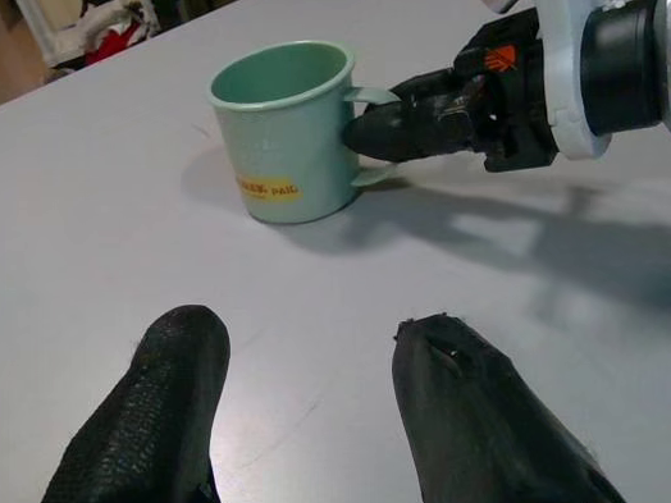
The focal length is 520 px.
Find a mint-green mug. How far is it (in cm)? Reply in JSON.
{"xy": [283, 117], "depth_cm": 27.1}
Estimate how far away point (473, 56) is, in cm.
22.1
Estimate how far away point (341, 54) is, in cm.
29.4
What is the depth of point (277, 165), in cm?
29.3
